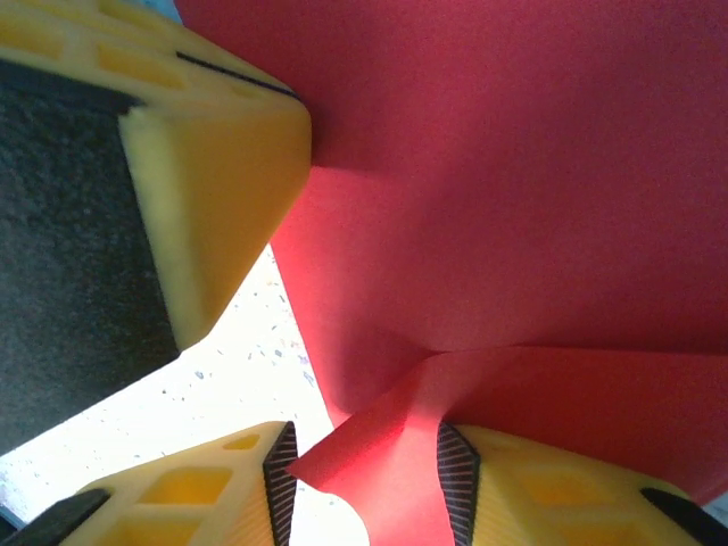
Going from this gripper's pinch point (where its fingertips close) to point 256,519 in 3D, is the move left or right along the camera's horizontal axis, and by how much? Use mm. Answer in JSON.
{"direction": "left", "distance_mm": 18}

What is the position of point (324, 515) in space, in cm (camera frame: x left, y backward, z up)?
(1.1, -12.4, -6.7)

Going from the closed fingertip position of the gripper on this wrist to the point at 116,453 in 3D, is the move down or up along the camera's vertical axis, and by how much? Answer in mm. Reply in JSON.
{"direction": "down", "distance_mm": 38}

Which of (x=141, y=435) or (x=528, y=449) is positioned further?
(x=141, y=435)

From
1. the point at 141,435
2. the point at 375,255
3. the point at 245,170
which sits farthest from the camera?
the point at 141,435

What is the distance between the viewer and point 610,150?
60 millimetres

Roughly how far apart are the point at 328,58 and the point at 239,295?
0.059 m

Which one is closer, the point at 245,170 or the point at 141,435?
the point at 245,170

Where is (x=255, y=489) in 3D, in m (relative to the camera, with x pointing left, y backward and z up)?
(0.017, -0.066, -0.032)

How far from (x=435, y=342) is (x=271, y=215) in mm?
39

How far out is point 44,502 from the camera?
0.259 m

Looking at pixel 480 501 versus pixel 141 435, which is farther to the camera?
pixel 141 435

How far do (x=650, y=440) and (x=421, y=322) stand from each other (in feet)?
0.135

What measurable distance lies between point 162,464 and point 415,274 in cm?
5.3

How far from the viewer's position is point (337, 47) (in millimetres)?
74

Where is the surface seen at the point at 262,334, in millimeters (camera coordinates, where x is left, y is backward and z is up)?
(26, -110, -14)

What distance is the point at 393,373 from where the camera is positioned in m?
0.094

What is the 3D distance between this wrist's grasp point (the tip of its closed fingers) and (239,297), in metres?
0.047

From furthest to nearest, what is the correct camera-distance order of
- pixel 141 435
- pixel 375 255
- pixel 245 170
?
pixel 141 435
pixel 375 255
pixel 245 170

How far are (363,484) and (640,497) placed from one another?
0.189ft

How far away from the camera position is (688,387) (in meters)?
0.064

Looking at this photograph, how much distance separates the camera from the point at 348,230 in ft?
0.284

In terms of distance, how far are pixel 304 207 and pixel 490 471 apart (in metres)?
0.058

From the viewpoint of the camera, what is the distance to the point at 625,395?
0.225 feet

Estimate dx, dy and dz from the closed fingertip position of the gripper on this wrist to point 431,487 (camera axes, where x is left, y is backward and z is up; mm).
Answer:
(-13, -3, -11)

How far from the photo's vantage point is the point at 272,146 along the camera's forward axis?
65mm

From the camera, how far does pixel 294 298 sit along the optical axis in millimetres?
100
